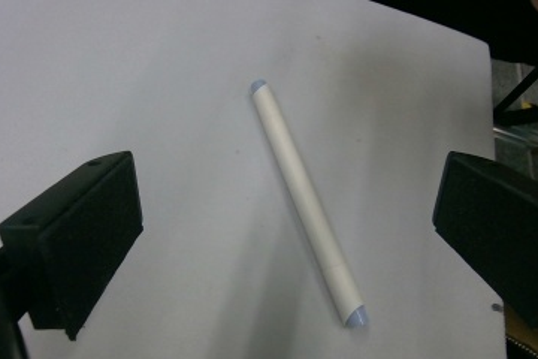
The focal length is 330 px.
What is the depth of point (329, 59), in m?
0.234
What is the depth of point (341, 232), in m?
0.176
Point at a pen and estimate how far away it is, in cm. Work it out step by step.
Pixel: (307, 202)
Edges: (253, 82), (358, 327)
Size in the image = √((358 − 253)² + (327 − 82)²) = 267 px
Real size ≈ 15.2 cm
Depth = focal length × real size / size in the image = 330 × 15.2 / 267 = 18.8 cm
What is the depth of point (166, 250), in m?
0.162
